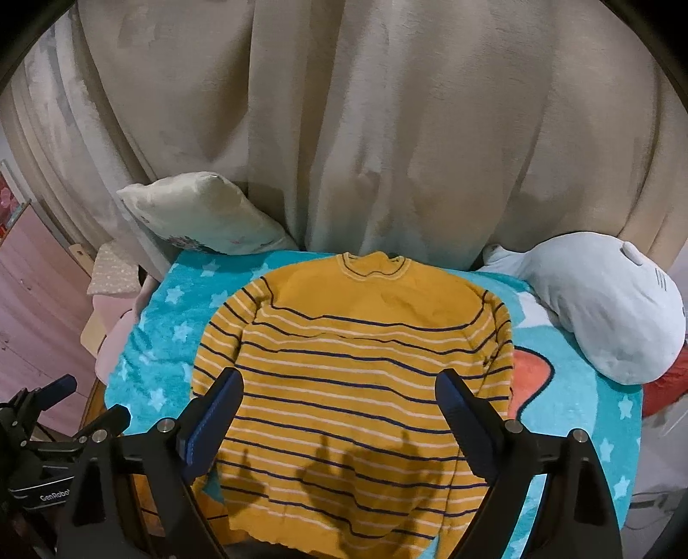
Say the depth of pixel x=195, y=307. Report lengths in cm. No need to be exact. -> 52
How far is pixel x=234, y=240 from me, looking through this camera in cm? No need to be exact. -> 50
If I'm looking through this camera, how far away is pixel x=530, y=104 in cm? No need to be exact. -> 21
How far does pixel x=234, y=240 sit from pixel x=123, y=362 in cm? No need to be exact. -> 41
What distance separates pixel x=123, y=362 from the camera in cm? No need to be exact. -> 46
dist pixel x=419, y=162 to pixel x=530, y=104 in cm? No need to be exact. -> 20
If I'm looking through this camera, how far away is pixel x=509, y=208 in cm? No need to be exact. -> 37
